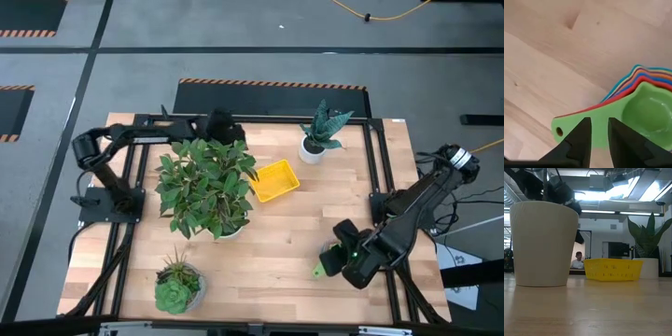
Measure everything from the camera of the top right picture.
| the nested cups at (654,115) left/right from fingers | Right 0.05 m |
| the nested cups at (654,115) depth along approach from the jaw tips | 0.03 m |
